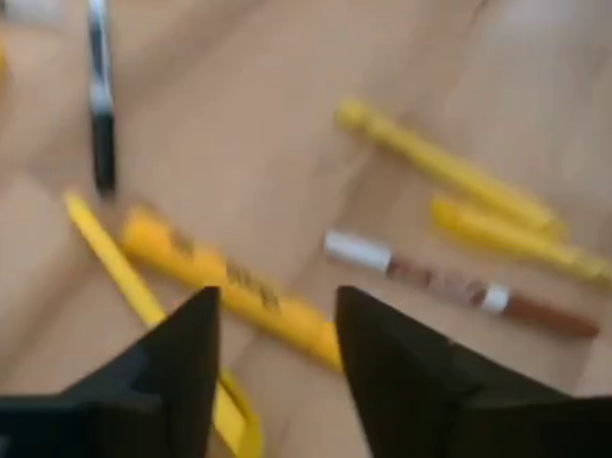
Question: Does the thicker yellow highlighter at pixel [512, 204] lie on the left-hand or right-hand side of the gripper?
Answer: right

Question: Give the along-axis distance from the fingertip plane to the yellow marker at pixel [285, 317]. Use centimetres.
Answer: 6.9

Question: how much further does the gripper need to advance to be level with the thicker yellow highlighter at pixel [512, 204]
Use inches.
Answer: 5.0

